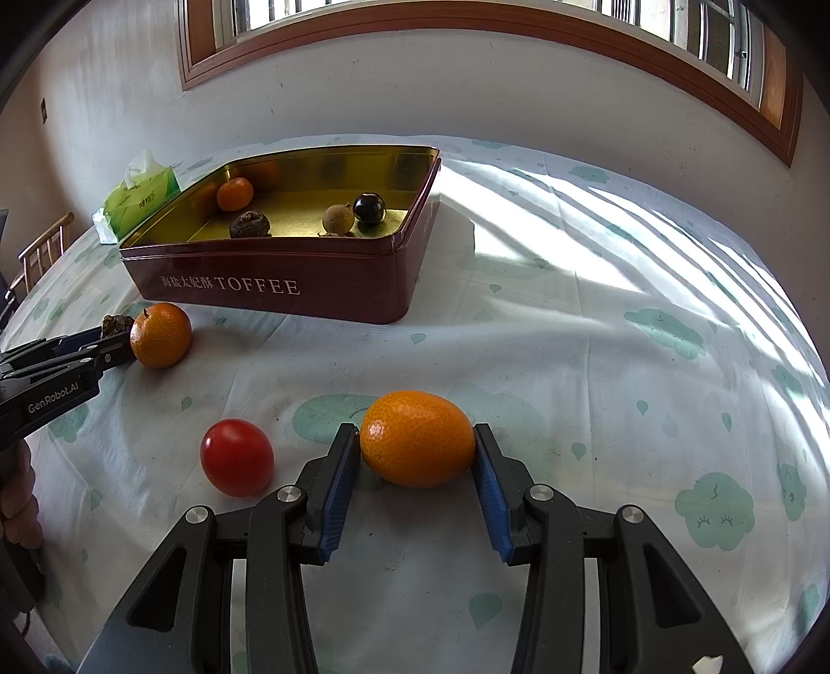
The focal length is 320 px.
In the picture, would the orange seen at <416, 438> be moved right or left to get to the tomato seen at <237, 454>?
left
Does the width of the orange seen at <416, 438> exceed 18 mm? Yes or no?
Yes
